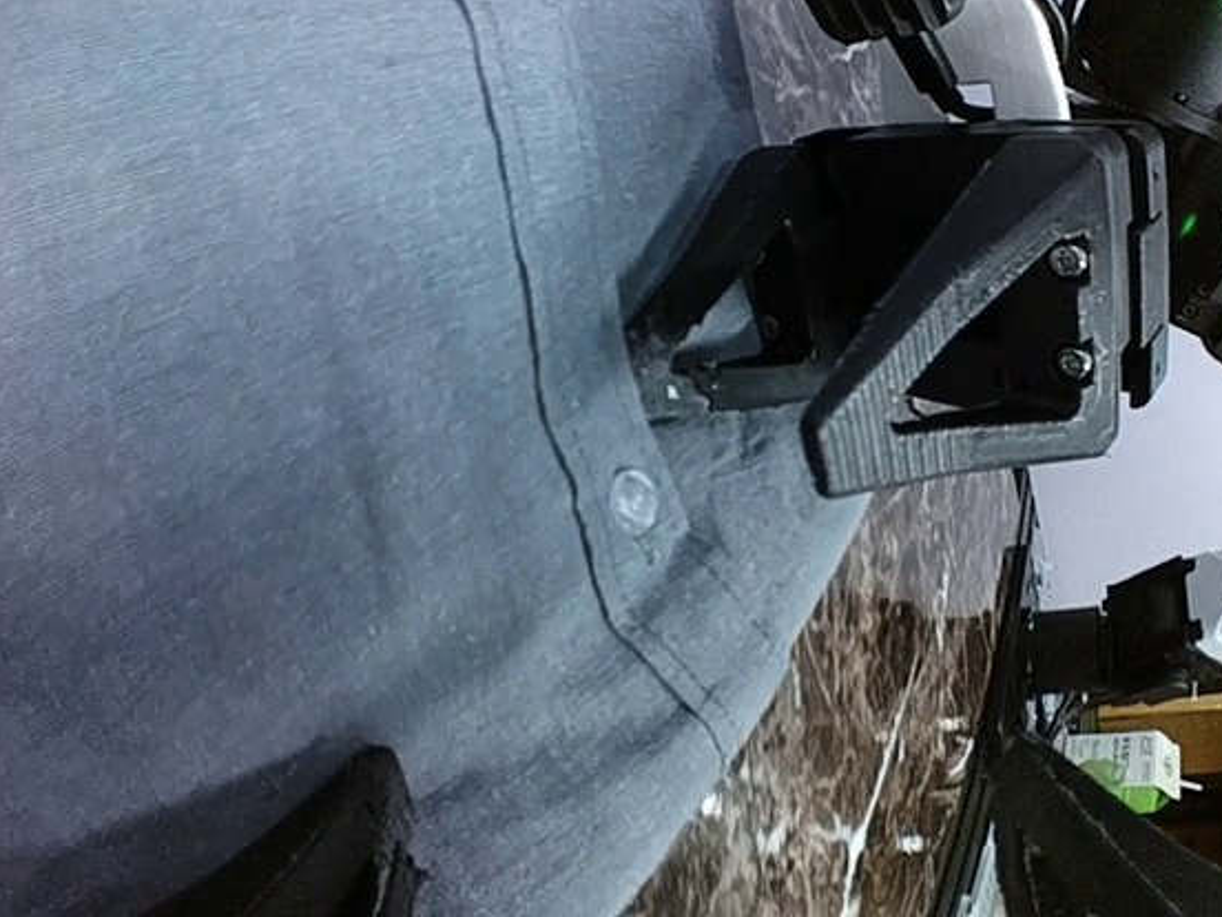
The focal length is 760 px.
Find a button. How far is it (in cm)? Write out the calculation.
Location: (632, 490)
Opposite edges: (635, 470), (635, 534)
Apparent size = 534 − 470 = 64 px
Actual size ≈ 1.3 cm
Distance = focal length × actual size / apparent size = 760 × 1.3 / 64 = 15.4 cm
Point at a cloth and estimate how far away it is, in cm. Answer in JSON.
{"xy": [361, 129], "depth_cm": 11.1}
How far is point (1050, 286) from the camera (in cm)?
13.0
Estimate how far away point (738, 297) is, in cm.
18.4
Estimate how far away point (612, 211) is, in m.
0.166
